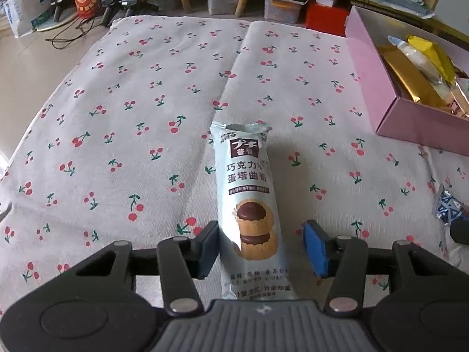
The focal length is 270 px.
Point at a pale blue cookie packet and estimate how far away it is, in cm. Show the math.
Pixel: (247, 207)
Edges: (218, 212), (276, 208)
Size in pixels = sqrt((276 - 218)^2 + (212 - 208)^2) = 58 px
True size ≈ 2.9 cm
Depth = focal length * true size / size in pixels = 270 * 2.9 / 58 = 13.5 cm
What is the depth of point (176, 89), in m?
0.236
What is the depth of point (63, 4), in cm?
96.1
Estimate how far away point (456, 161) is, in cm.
22.8
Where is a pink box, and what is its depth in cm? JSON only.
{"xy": [447, 134], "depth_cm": 21.4}
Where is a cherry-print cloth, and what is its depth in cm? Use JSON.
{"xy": [119, 134], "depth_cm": 20.2}
